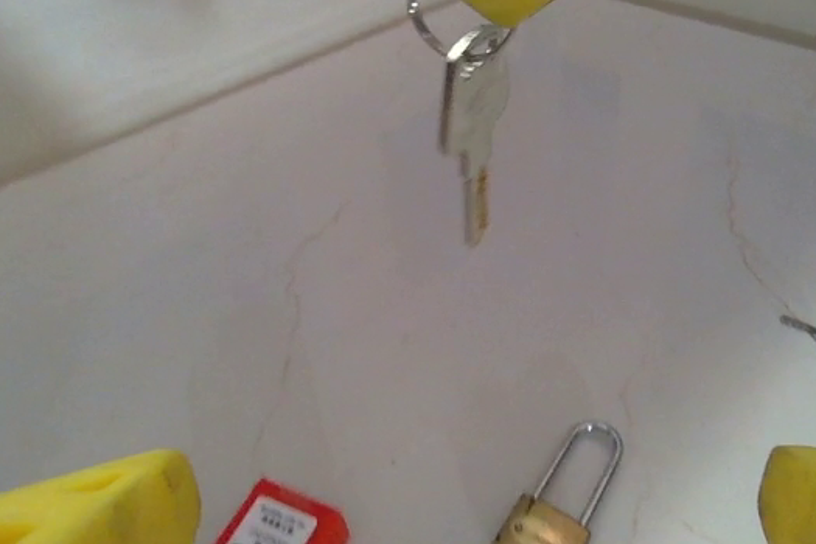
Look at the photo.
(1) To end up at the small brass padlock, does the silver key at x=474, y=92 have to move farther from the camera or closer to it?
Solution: Farther
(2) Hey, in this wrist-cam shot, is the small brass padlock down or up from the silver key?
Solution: Down
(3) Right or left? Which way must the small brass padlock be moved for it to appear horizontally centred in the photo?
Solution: Left
